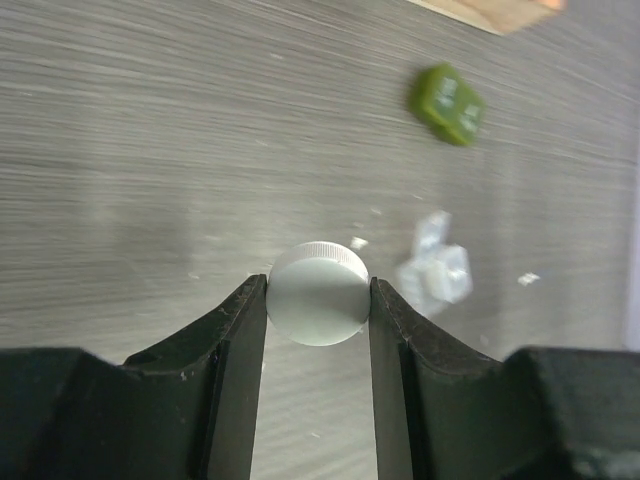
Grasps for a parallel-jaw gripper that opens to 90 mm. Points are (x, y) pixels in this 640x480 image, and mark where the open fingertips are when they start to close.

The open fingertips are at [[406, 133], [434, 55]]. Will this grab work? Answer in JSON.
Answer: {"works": true}

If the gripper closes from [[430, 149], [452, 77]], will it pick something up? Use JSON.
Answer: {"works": true}

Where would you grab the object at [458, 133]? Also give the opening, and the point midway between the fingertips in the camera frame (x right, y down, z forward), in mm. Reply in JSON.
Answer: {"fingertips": [[415, 154], [469, 80]], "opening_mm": 90, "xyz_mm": [97, -99, 307]}

